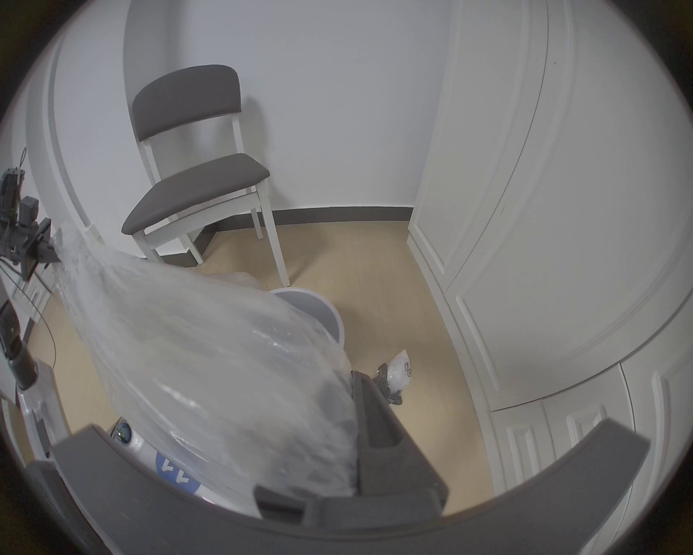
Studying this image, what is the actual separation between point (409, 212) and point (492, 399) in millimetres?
966

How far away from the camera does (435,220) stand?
0.624 m

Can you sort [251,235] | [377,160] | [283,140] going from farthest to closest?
1. [251,235]
2. [377,160]
3. [283,140]

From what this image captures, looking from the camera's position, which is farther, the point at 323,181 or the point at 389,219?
the point at 389,219

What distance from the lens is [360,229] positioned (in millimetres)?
993

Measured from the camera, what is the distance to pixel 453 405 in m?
0.440

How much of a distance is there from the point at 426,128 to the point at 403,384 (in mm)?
1022

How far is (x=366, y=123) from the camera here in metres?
0.655

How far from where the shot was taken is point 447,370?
1.680ft

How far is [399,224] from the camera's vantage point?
1045 millimetres

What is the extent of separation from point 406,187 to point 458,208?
1.628 feet

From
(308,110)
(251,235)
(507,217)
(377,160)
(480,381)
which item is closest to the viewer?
(507,217)

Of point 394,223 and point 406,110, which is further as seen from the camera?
point 394,223

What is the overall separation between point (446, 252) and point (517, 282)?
28.2cm

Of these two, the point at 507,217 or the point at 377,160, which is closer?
the point at 507,217

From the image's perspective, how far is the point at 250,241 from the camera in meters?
0.892

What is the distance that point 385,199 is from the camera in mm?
952

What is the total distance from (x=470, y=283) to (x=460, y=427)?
423 mm

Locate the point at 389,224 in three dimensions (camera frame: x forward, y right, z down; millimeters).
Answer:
(1037, 253, -308)

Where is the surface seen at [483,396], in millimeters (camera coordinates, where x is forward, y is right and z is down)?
(391, 387, 334)

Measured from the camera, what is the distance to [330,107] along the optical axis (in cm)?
59.6

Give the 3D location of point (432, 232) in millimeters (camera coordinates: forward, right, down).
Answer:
(655, 328, -169)

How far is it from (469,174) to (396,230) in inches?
23.00
